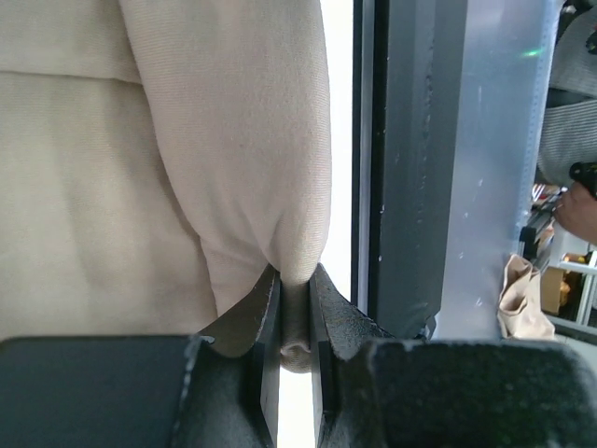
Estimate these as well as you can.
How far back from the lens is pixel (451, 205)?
about 14.6 inches
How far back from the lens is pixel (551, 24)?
about 22.0 inches
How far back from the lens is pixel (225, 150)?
about 5.4 inches
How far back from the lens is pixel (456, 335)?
about 18.4 inches
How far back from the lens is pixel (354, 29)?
about 8.6 inches
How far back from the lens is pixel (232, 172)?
about 5.5 inches
